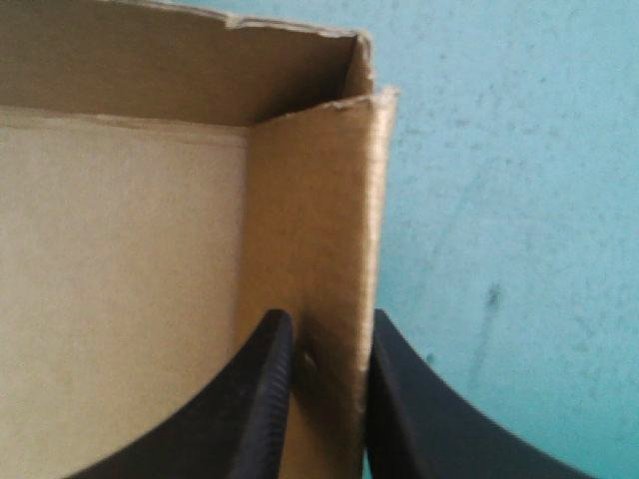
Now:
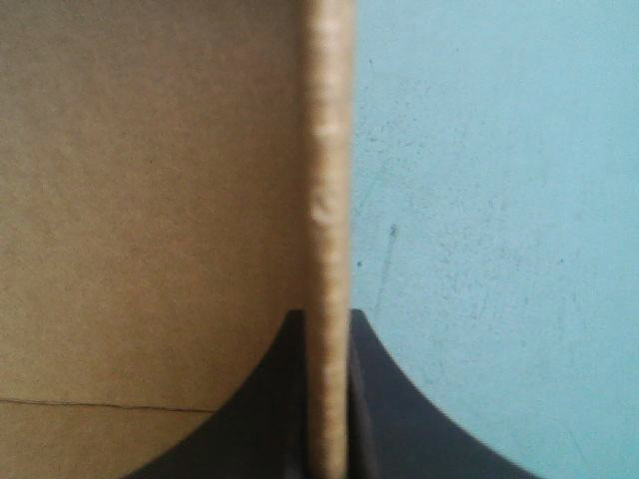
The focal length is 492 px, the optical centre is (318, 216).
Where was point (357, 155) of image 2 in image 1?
[432, 154]
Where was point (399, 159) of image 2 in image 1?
[511, 160]
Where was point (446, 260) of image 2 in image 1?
[586, 351]
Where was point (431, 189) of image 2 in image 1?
[568, 218]
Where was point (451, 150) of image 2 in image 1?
[610, 139]
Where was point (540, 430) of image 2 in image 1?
out of view
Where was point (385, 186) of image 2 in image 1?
[483, 214]
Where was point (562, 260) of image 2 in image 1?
out of view
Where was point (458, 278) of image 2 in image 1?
[604, 382]
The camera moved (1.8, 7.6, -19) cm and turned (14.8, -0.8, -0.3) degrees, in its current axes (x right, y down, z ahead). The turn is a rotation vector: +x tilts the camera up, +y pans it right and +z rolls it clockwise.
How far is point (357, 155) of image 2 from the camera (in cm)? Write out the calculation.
Match in image 1: (432, 154)
Lens distortion: small
Corrected for the turn = (432, 154) rotated by (-14.8, 0.8, 0.3) degrees = (439, 282)
Shift in y = 282 - 155 = 127 px
Pixels from centre = 282 - 216 = 66 px
Depth = (focal length · move down - pixels from centre · move ahead) / shift = (492 · 7.6 - 66 · (-19)) / 127 = (3739.2 - (-1254)) / 127 = 4993.2 / 127 = 39.3 cm
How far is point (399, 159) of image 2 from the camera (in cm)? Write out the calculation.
Match in image 1: (511, 160)
Lens distortion: small
Corrected for the turn = (511, 160) rotated by (-14.8, 0.8, 0.3) degrees = (520, 289)
Shift in y = 289 - 159 = 130 px
Pixels from centre = 289 - 216 = 73 px
Depth = (focal length · move down - pixels from centre · move ahead) / shift = (492 · 7.6 - 73 · (-19)) / 130 = (3739.2 - (-1387)) / 130 = 5126.2 / 130 = 39.4 cm
